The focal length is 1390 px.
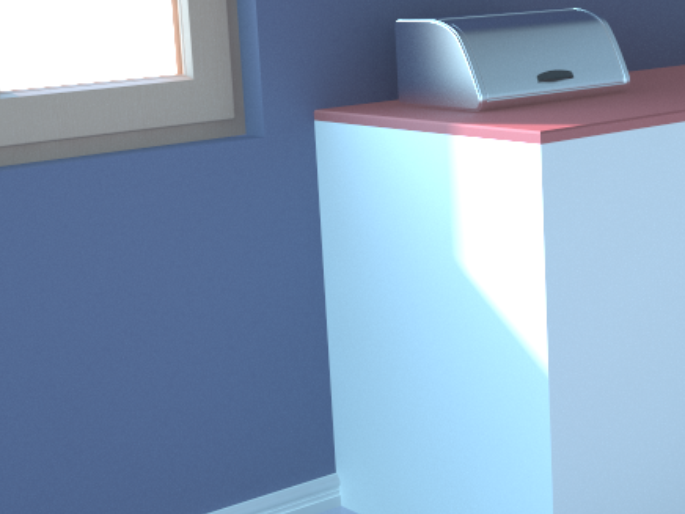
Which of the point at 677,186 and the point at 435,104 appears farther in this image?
the point at 435,104

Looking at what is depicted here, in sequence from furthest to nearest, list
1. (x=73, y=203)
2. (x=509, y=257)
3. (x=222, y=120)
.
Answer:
(x=222, y=120)
(x=73, y=203)
(x=509, y=257)

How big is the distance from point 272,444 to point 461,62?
78cm

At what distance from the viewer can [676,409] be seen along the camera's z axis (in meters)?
2.29

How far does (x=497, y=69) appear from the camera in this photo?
235 cm

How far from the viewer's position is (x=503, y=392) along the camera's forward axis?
2.20 meters

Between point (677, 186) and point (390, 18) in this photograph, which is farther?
point (390, 18)

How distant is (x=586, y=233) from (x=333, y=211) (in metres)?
0.56

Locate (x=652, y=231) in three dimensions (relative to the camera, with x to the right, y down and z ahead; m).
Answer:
(0.50, -0.04, 2.20)

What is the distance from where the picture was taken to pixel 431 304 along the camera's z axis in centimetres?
232

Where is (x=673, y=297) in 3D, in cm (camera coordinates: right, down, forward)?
(54, 7, 225)

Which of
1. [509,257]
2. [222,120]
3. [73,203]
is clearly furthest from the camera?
[222,120]

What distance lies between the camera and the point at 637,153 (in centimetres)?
215

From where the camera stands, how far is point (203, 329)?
2448mm

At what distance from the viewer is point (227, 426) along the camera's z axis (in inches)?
98.5

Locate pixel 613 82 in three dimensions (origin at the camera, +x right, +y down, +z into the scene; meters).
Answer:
(0.49, -0.32, 2.49)

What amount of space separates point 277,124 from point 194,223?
23cm

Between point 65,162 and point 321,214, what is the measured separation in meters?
0.50

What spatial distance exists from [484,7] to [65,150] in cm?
89

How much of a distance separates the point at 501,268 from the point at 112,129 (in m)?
0.70

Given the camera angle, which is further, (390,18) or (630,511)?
(390,18)

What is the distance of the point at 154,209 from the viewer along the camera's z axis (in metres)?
2.36

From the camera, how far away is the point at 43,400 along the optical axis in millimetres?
2296
